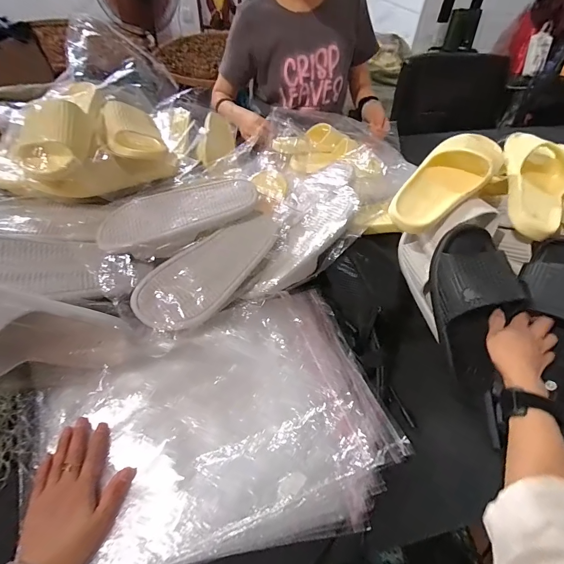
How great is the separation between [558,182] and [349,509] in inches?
24.96

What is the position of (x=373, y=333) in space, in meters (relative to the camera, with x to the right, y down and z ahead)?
(0.146, 0.082, 0.526)

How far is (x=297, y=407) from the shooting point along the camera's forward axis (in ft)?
1.487

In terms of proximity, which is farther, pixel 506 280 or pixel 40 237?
pixel 40 237

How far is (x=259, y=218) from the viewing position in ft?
1.887

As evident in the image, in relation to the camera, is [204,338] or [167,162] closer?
[204,338]

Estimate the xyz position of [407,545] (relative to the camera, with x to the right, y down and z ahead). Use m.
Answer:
(0.295, 0.619, 0.779)

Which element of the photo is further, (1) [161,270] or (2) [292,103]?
(2) [292,103]

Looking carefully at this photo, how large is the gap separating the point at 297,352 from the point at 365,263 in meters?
0.199

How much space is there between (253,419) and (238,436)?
0.028 meters

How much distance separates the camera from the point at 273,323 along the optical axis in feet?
1.762

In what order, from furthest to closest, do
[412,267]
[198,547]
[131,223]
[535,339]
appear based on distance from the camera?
[412,267], [131,223], [535,339], [198,547]

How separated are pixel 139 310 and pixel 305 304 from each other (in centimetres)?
26.3

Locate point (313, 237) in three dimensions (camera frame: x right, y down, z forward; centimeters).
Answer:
(5.5, -7.9, 58.5)

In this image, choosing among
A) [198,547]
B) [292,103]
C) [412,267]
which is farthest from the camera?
[292,103]

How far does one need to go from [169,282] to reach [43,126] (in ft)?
1.016

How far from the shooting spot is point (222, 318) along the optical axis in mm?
533

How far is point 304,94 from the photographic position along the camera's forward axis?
40.43 inches

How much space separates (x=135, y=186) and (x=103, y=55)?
27.9cm

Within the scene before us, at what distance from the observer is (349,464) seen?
0.403 m

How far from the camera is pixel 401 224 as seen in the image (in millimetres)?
540

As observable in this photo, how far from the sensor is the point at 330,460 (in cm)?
40.8

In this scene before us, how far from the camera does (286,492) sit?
1.278ft
